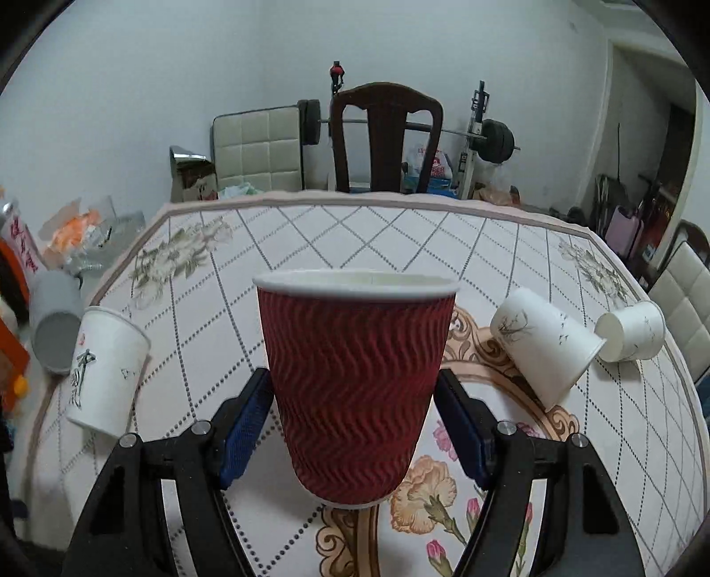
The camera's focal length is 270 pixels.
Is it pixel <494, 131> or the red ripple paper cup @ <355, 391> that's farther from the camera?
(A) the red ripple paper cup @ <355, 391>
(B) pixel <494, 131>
(B)
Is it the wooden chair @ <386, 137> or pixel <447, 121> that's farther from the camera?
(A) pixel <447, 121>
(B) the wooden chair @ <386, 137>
(A)
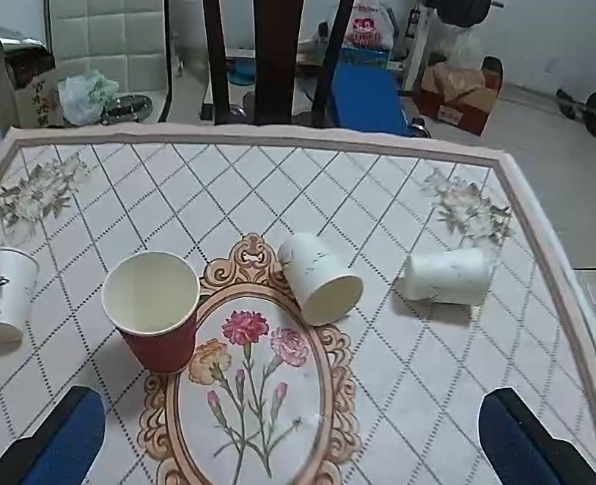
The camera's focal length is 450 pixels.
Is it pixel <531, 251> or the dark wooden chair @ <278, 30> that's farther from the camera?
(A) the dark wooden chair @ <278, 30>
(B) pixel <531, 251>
(A)
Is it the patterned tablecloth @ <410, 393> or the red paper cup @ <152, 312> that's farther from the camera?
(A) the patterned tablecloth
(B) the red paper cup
(A)
